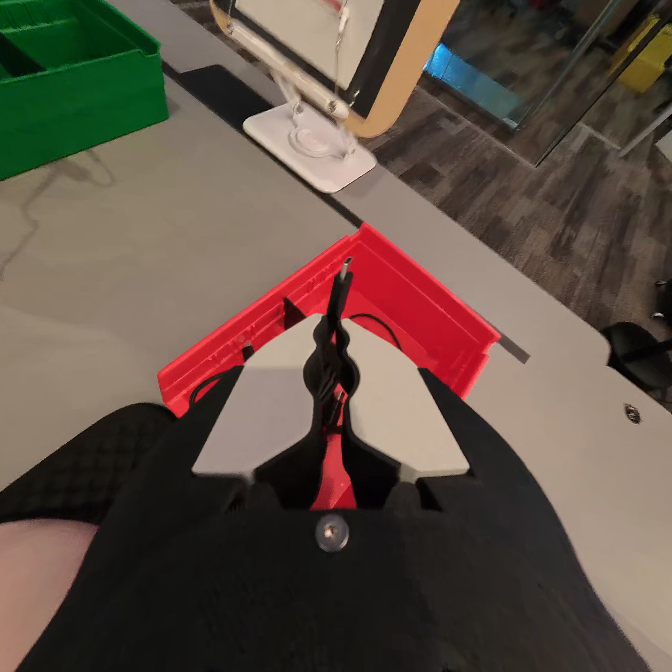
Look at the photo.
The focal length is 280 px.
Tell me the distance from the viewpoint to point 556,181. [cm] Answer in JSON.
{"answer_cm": 219.6}
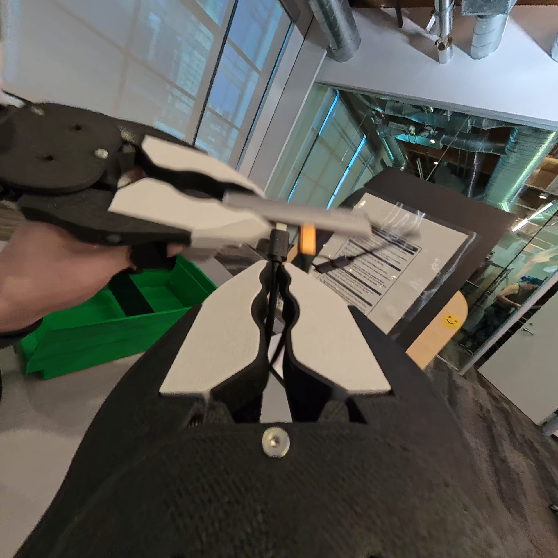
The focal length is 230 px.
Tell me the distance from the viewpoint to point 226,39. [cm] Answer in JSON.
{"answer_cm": 248.0}
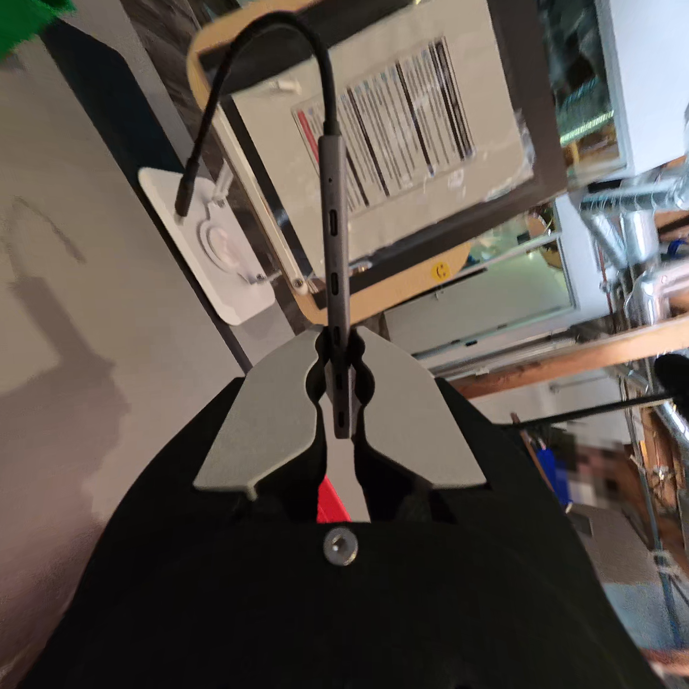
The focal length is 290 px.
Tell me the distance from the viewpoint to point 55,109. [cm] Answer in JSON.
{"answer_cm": 29.1}
